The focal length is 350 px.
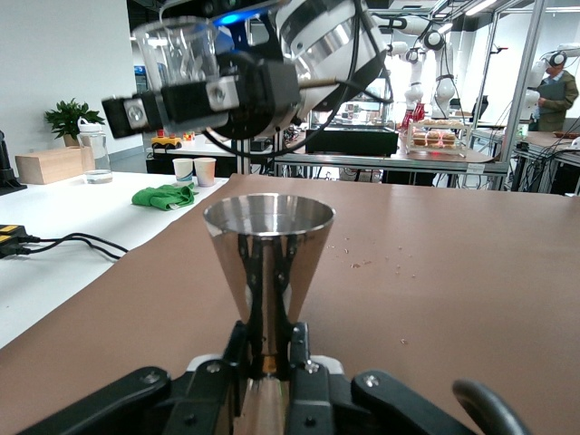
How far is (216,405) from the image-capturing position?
0.331 feet

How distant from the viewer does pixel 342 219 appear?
876 millimetres

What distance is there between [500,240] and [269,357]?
31.12 inches

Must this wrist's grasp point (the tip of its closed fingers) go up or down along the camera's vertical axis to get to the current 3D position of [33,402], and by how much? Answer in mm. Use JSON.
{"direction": "down", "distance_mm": 113}

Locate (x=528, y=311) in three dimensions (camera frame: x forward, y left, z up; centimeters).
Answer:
(51.2, -34.7, -13.2)

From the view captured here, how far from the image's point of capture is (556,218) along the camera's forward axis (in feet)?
3.043

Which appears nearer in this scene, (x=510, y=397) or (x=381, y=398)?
(x=381, y=398)

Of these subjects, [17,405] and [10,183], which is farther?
[10,183]

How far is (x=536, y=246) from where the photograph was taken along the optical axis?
74.9 cm

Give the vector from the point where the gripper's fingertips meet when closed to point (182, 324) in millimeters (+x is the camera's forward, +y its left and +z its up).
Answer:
(295, 134, -74)

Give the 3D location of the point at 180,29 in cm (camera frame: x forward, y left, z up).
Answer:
(23.2, 7.4, 12.8)

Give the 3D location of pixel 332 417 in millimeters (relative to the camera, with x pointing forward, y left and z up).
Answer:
(93, -10, -52)

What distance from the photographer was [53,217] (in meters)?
0.852

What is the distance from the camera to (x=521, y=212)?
3.197 feet

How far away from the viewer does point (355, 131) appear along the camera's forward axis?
1823mm

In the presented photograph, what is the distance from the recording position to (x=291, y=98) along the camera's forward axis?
26.4 centimetres

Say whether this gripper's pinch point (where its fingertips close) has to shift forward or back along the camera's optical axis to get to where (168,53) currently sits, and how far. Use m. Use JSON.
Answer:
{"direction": "forward", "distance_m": 0.065}

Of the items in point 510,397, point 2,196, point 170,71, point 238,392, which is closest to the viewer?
point 238,392

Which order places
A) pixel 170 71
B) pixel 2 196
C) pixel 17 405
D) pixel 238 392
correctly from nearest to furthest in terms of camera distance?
pixel 238 392 < pixel 170 71 < pixel 17 405 < pixel 2 196

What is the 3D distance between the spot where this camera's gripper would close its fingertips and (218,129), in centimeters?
18.4

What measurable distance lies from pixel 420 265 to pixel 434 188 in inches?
25.25

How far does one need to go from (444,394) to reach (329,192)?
2.661ft

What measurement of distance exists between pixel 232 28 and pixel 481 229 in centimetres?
75.5

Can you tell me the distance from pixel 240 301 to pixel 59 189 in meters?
1.212

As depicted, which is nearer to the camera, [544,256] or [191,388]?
[191,388]

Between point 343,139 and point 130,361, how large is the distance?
162.6cm

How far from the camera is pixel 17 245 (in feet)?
2.178
